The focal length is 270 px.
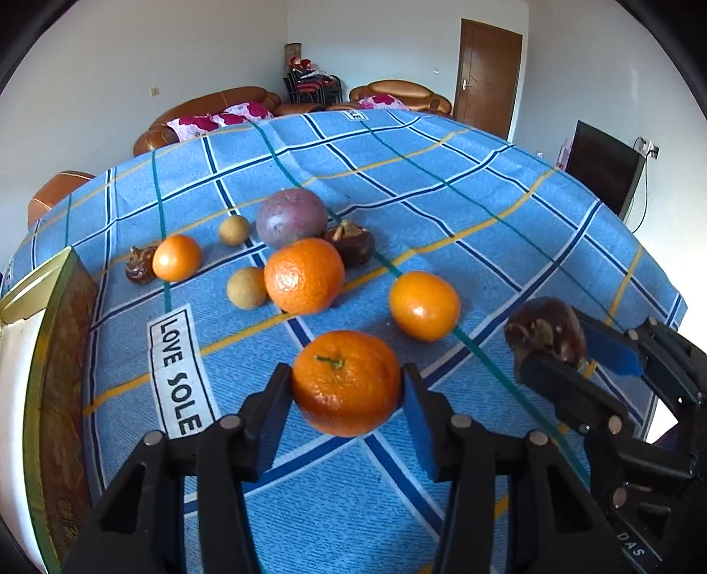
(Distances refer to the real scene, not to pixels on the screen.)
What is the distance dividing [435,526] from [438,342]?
0.333 ft

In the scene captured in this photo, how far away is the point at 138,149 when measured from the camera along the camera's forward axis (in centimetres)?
157.4

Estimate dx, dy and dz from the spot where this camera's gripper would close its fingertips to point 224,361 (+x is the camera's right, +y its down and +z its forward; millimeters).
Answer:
(-68, -1, 8)

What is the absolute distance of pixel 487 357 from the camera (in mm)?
140

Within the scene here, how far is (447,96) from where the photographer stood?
281.4 centimetres

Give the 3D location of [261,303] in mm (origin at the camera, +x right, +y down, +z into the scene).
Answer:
(-53, 1, 163)

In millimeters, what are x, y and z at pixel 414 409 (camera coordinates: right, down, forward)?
(25, 39, 91)

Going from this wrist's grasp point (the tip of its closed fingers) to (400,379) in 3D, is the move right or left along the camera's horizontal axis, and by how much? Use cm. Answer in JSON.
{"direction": "right", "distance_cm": 2.3}

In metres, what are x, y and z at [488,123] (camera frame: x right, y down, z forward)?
(2.116, -2.656, 2.941)

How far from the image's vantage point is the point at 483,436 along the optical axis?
0.219 ft

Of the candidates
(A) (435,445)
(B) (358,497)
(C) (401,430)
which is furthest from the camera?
(C) (401,430)

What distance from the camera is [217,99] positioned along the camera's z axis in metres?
2.019

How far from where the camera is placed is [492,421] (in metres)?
0.115

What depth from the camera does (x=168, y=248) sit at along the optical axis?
6.46 inches

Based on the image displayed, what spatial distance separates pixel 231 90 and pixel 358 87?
1763mm

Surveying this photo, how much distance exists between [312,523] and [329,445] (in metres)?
0.039

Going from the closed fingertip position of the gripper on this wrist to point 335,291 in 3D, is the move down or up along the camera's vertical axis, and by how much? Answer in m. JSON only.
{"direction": "up", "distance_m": 0.041}

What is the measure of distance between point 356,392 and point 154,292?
0.179 m

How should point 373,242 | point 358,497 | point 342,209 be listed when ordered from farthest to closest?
point 342,209 > point 373,242 > point 358,497

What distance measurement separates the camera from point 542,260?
20.4cm

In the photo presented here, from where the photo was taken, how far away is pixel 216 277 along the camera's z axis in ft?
0.608

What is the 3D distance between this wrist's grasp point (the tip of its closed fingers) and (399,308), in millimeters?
43

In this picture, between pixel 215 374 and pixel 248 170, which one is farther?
pixel 248 170

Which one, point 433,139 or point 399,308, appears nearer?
point 399,308

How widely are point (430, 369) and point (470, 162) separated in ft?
1.004

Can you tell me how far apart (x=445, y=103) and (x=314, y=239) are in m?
3.806
